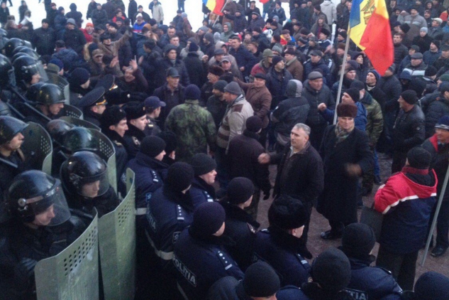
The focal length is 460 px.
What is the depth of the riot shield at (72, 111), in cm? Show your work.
Edge pixels: (60, 112), (83, 115)
Actual size ~ 27.0 cm
Apparent size = sqrt((83 - 60)**2 + (115 - 112)**2) = 23 px
Distance = focal length * actual size / apparent size = 460 * 27.0 / 23 = 540.0 cm
